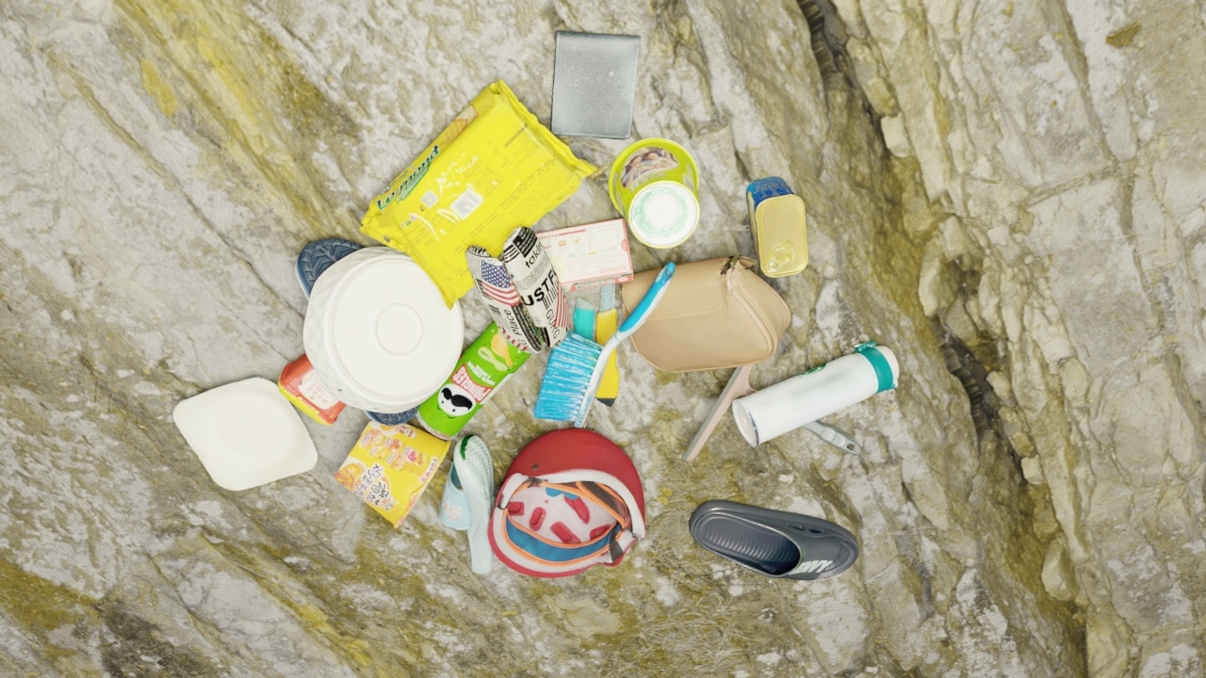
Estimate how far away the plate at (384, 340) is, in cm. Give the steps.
Edge pixels: (383, 246), (383, 413)
Actual size ≈ 20.4 cm
Size in pixels = 413 − 246 = 167 px
Focal length ≈ 860 px
Depth = focal length × actual size / size in pixels = 860 × 20.4 / 167 = 105.1 cm
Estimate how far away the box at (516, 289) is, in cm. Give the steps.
Edge pixels: (506, 239), (556, 345)
Actual size ≈ 13.9 cm
Size in pixels = √((556 − 506)² + (345 − 239)²) = 117 px
Depth = focal length × actual size / size in pixels = 860 × 13.9 / 117 = 102.2 cm
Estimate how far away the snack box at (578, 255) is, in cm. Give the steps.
Edge pixels: (539, 242), (626, 227)
Actual size ≈ 10.9 cm
Size in pixels = √((626 − 539)² + (242 − 227)²) = 88 px
Depth = focal length × actual size / size in pixels = 860 × 10.9 / 88 = 106.5 cm
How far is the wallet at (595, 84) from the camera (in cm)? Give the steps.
Edge pixels: (595, 33), (595, 137)
Actual size ≈ 12.1 cm
Size in pixels = 137 − 33 = 104 px
Depth = focal length × actual size / size in pixels = 860 × 12.1 / 104 = 100.1 cm
